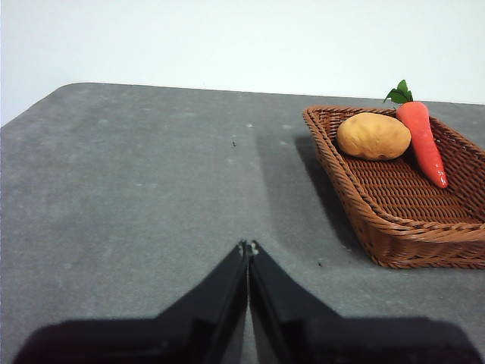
- width of the rounded yellow-orange potato in scene (cm): 6.0
- distance from camera to the wicker basket (cm): 25.9
- longest side of the rounded yellow-orange potato (cm): 9.2
